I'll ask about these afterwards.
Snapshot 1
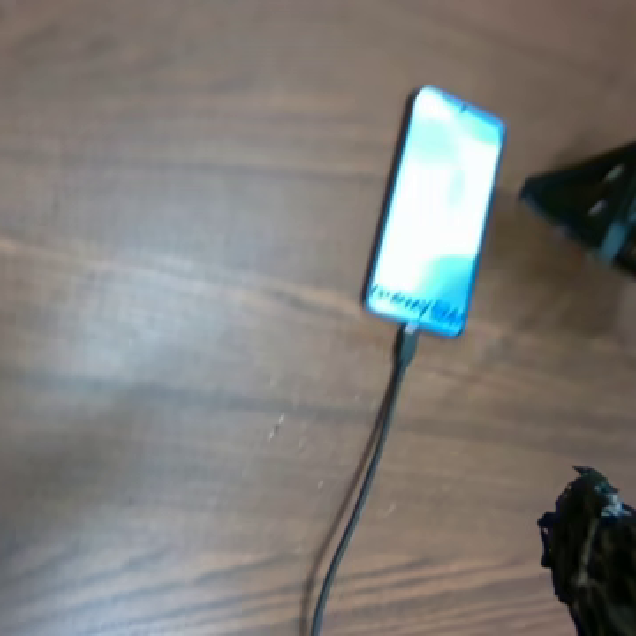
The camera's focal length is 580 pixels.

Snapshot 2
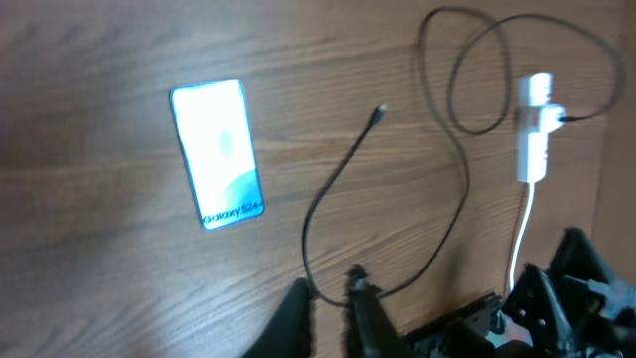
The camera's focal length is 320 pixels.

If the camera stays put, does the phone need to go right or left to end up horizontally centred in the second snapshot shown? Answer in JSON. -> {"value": "right"}
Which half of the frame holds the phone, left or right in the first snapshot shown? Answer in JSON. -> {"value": "right"}
